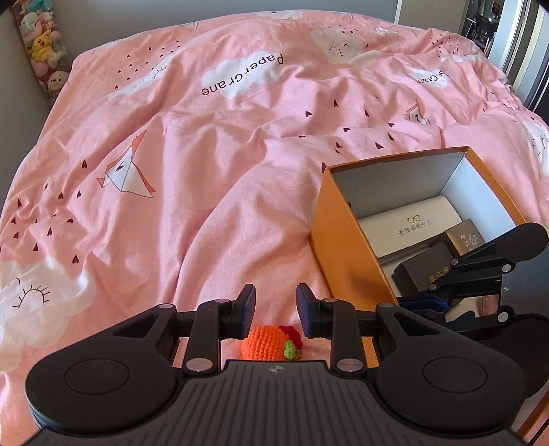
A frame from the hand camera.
<question>Which is closer to the camera if you compare the surface at (377, 294) and the surface at (383, 194)?</question>
<answer>Should be the surface at (377, 294).</answer>
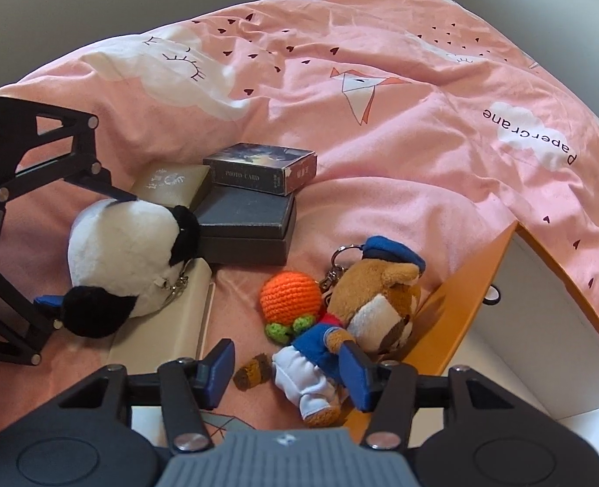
<question>Which is closer to the camera if you compare the surface at (539, 154) and the surface at (191, 75)?</question>
<answer>Should be the surface at (191, 75).</answer>
